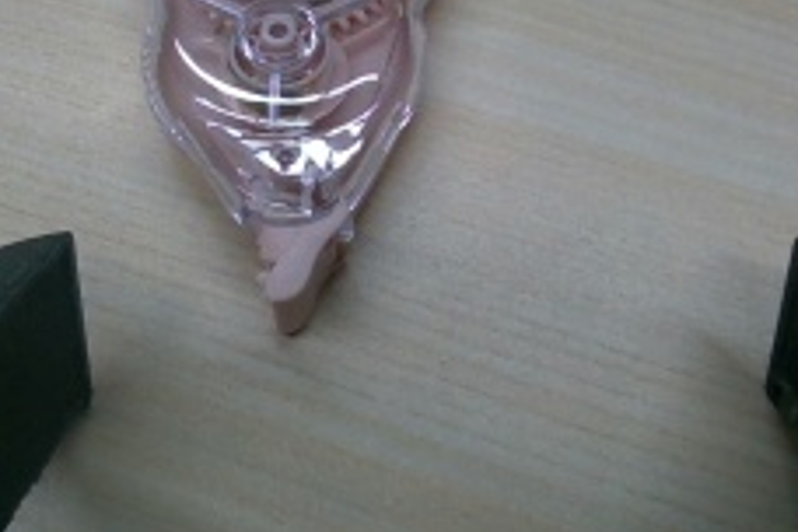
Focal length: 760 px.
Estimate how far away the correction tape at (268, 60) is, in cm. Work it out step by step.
Real span ≈ 4.1 cm
Edges: (147, 36), (418, 90)
Apparent span = sqrt((418 - 147)^2 + (90 - 36)^2) = 276 px
Depth = focal length * real span / apparent span = 760 * 4.1 / 276 = 11.3 cm
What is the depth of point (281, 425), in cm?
10.0
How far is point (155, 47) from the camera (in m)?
0.113
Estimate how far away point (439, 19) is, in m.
0.131
